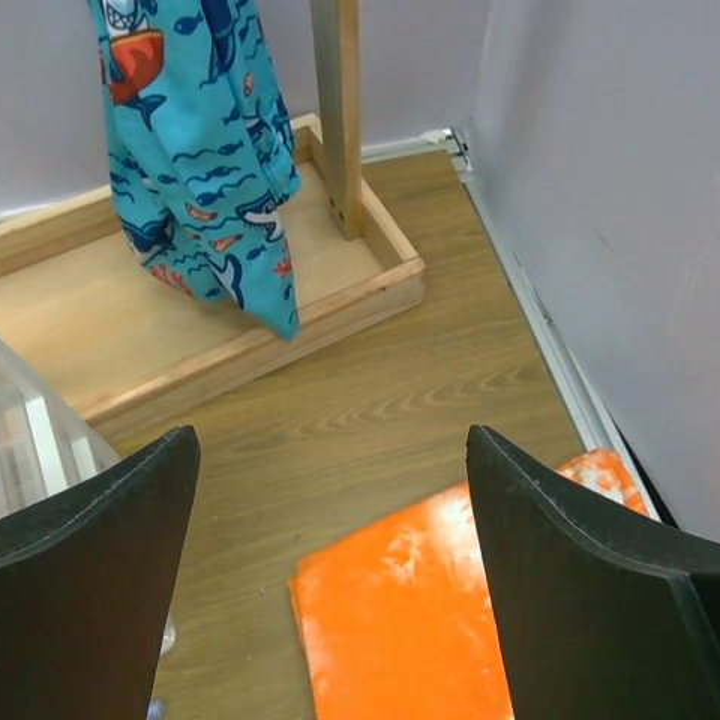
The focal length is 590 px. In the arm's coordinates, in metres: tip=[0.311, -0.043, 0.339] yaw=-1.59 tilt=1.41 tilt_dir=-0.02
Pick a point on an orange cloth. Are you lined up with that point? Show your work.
Orange cloth: at (390, 603)
Spot straight below the gripper: (356, 612)
Offset right in the image ≈ 0.024 m
Offset up in the image ≈ 0.005 m
Image right, in the arm's axes = (cos(yaw), sin(yaw)) = (cos(-1.59), sin(-1.59)) = (-0.019, -1.000)
Image up, in the arm's axes = (-sin(yaw), cos(yaw)) = (1.000, -0.019)
Move = offset right × image right + offset up × image up = 0.024 × (-0.019, -1.000) + 0.005 × (1.000, -0.019) = (0.005, -0.024) m
Goal = tip + move = (0.311, -0.043) + (0.005, -0.024) = (0.316, -0.067) m
Length of the move = √(0.005² + (-0.024)²) = 0.025 m
Lined up (within 0.02 m)? 0.025 ≥ 0.02, so no
